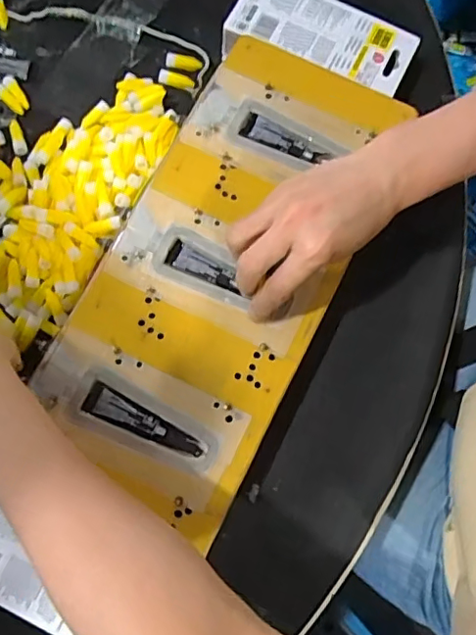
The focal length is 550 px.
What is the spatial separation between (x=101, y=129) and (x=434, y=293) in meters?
0.32

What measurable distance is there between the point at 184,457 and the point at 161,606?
0.469 ft

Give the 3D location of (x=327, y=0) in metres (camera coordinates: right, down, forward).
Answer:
(0.080, -0.282, 0.483)

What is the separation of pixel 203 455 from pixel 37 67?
0.38 m

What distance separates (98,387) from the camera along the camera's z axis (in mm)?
404

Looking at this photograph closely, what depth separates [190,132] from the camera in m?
0.45

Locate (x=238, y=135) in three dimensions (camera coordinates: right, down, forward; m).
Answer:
(0.001, -0.148, 0.447)

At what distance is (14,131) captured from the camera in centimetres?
48.4

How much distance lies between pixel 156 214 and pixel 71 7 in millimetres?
234

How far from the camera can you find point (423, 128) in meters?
0.35

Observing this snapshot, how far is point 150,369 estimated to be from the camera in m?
0.41

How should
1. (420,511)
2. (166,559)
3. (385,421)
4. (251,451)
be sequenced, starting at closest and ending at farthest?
(166,559) < (251,451) < (385,421) < (420,511)

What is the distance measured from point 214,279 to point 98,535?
20.7 centimetres

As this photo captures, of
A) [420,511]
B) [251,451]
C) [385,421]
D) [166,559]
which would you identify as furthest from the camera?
[420,511]

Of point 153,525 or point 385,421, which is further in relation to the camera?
point 385,421

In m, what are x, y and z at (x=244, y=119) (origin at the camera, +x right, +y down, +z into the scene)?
(0.005, -0.163, 0.448)

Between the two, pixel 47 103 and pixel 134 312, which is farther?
pixel 47 103

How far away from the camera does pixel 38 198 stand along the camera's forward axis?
44.8cm

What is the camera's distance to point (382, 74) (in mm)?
468

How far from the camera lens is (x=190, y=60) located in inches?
19.61

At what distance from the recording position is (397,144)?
0.35 m

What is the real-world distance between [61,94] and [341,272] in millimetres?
304
